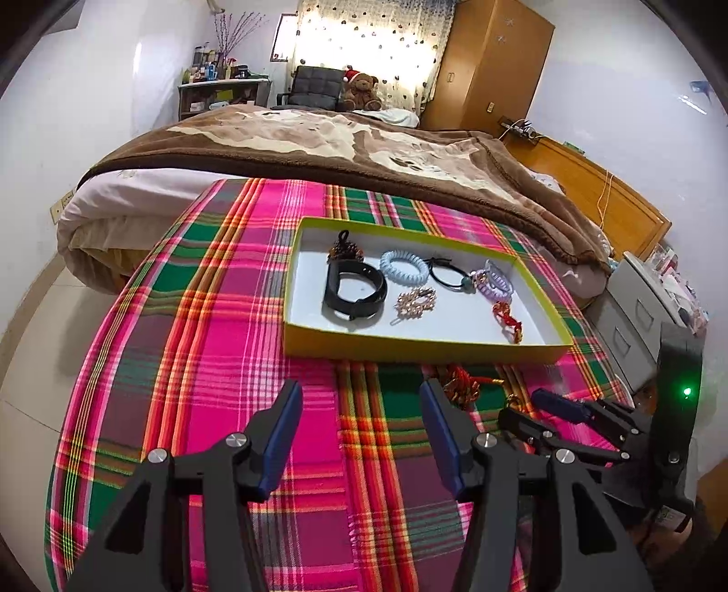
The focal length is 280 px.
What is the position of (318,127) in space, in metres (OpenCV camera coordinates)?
(-0.182, -0.818, 1.026)

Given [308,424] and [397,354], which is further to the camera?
[397,354]

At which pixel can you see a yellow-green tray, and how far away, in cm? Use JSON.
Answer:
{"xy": [410, 349], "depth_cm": 19.2}

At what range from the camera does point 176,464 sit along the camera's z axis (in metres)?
0.064

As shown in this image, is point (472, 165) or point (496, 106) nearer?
point (472, 165)

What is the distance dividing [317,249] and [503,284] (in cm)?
22.6

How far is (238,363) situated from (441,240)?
0.248 metres

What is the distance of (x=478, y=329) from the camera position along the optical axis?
255mm

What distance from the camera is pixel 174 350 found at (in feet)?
0.554

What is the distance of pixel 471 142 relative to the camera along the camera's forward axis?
1447 millimetres

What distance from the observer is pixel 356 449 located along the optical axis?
0.515ft

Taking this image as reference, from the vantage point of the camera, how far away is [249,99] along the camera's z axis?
170.7 centimetres

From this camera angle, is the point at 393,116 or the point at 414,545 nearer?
the point at 414,545

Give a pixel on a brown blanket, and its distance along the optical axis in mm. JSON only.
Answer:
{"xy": [319, 141], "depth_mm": 816}

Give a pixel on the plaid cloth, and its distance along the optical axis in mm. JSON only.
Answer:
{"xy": [228, 364], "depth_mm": 174}

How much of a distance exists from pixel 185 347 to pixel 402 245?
0.239m

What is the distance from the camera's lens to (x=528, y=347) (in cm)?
21.0

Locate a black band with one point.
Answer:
(355,292)

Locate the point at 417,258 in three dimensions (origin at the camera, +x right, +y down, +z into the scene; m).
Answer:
(0.065, -0.061, 0.302)

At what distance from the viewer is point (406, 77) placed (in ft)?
6.107

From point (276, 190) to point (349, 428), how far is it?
1.135 feet
